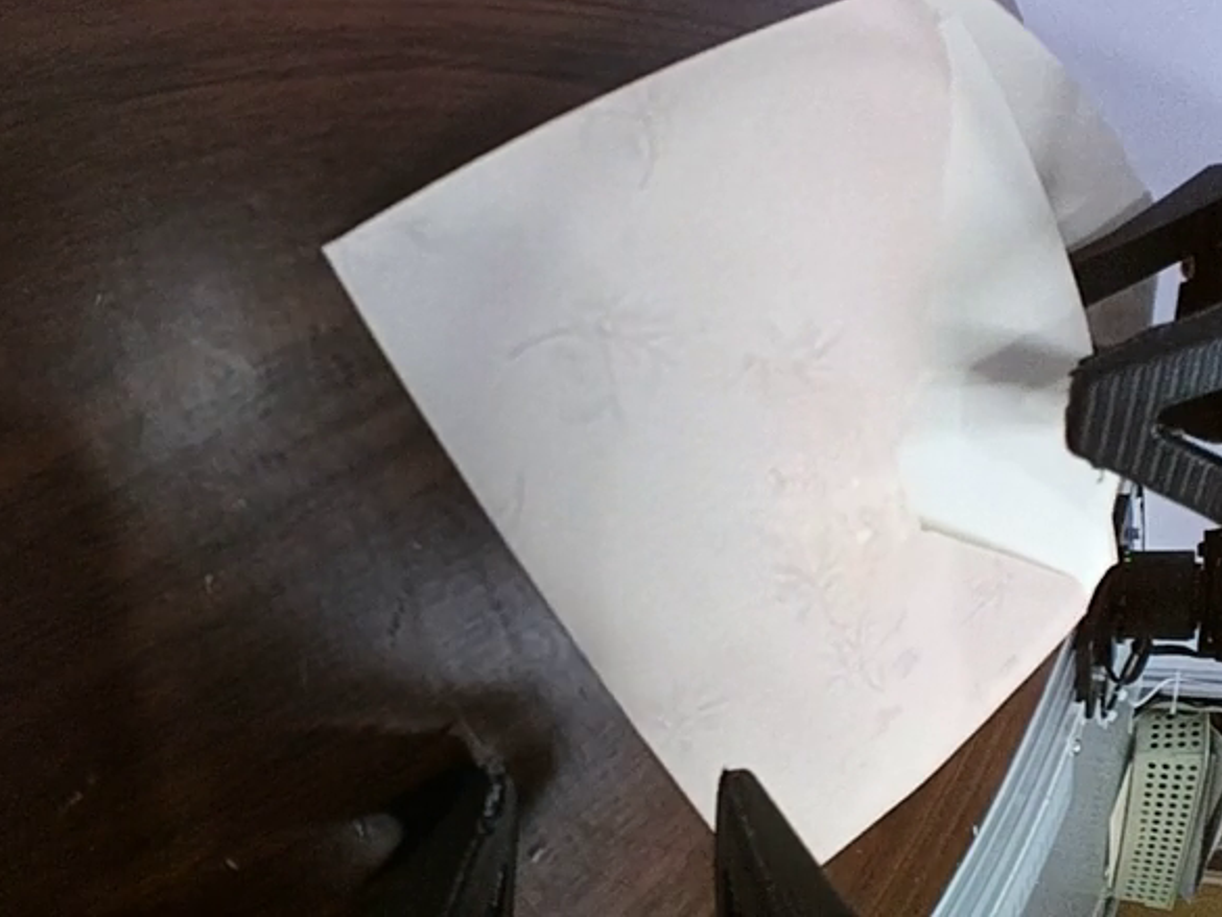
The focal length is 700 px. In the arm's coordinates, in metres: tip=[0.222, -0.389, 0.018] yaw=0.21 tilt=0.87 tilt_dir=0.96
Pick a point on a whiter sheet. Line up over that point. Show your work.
Whiter sheet: pixel (656, 320)
Going straight down, the gripper lands at: (557, 776)
Offset right in the image ≈ 0.007 m
Offset up in the image ≈ 0.072 m
Image right, in the arm's axes = (cos(yaw), sin(yaw)) = (cos(0.21), sin(0.21)) = (0.978, 0.208)
Image up, in the arm's axes = (-sin(yaw), cos(yaw)) = (-0.208, 0.978)
Move = offset right × image right + offset up × image up = 0.007 × (0.978, 0.208) + 0.072 × (-0.208, 0.978) = (-0.008, 0.072) m
Target = tip + move = (0.222, -0.389) + (-0.008, 0.072) = (0.214, -0.317) m
Distance to move = √((-0.008)² + 0.072²) = 0.072 m
Lined up to begin with (within 0.02 m)? 0.072 ≥ 0.02, so no
